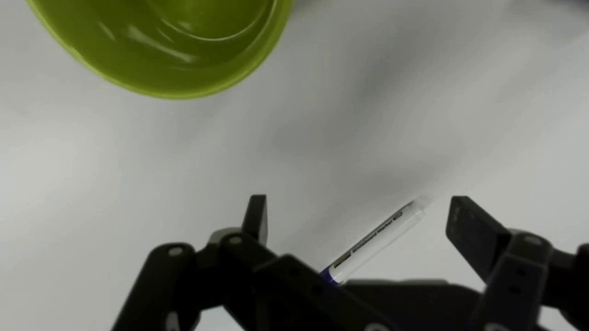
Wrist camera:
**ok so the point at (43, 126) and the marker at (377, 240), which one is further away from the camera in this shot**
The marker at (377, 240)

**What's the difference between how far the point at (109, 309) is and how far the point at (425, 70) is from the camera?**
9.5 centimeters

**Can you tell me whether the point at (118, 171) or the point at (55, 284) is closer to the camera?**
The point at (118, 171)

